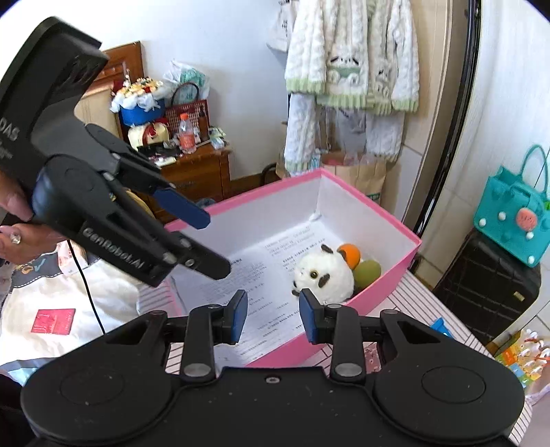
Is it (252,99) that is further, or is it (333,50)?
(252,99)

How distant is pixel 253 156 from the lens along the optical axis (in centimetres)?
155.2

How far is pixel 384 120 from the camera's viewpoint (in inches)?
38.87

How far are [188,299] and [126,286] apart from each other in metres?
0.121

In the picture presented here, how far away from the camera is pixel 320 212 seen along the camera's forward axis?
1.483ft

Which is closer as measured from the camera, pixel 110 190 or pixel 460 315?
pixel 110 190

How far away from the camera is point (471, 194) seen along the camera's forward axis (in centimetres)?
76.7

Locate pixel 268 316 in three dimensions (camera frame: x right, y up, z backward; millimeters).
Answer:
(-4, -104, -334)

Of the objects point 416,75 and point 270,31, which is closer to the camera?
point 416,75

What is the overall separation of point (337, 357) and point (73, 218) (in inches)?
4.45

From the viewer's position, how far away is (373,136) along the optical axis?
42.24 inches

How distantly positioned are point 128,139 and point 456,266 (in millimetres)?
1467

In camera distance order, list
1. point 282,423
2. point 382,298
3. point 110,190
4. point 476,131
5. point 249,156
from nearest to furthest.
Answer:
point 282,423 < point 110,190 < point 382,298 < point 476,131 < point 249,156

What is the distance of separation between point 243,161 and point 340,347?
1.576 meters

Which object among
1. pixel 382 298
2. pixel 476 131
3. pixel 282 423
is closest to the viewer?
pixel 282 423

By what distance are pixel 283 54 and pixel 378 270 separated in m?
1.367

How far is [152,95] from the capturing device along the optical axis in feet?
2.815

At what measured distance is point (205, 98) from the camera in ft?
3.591

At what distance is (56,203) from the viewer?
79mm

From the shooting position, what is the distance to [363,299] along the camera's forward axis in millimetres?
259

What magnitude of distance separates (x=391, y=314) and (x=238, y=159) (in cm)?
154.6

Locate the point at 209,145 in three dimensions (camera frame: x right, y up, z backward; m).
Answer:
(-0.279, 0.416, -1.061)

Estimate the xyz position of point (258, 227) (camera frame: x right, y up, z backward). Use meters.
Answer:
(-0.022, 0.018, -0.405)
